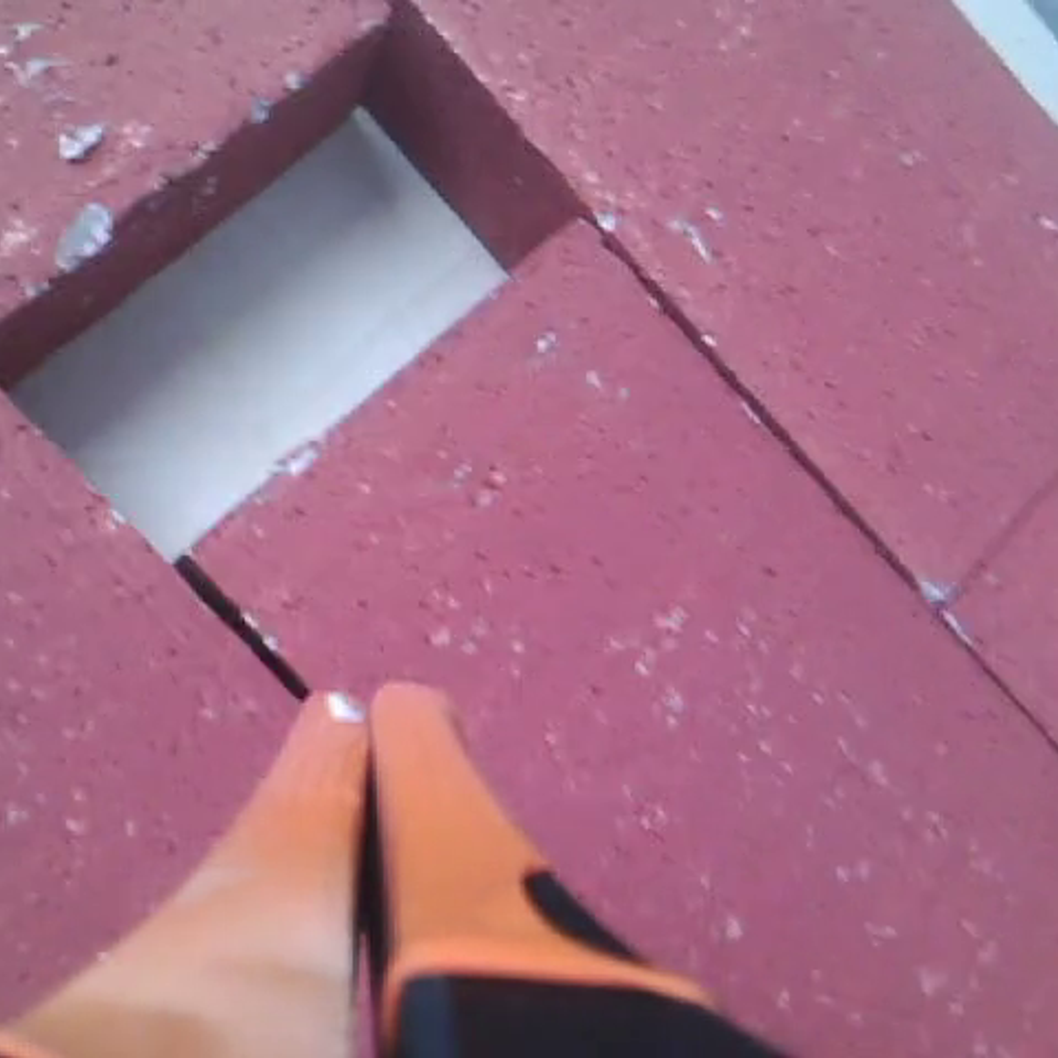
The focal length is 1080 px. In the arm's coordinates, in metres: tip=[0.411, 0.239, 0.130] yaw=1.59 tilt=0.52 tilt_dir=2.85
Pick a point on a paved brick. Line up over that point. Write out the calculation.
Paved brick: at (724, 715)
Going straight down, the gripper lands at: (283, 708)
Offset right in the image: about 0.095 m
Offset up in the image: about -0.002 m
Image right, in the arm's axes = (cos(yaw), sin(yaw)) = (cos(1.59), sin(1.59)) = (-0.019, 1.000)
Image up, in the arm's axes = (-sin(yaw), cos(yaw)) = (-1.000, -0.019)
Move = offset right * image right + offset up * image up = 0.095 * (-0.019, 1.000) + (-0.002) * (-1.000, -0.019) = (0.000, 0.095) m
Target = tip + move = (0.411, 0.239) + (0.000, 0.095) = (0.411, 0.334) m
Distance to move = sqrt(0.000^2 + 0.095^2) = 0.095 m
Lined up already (within 0.02 m)? 0.095 >= 0.02, so no
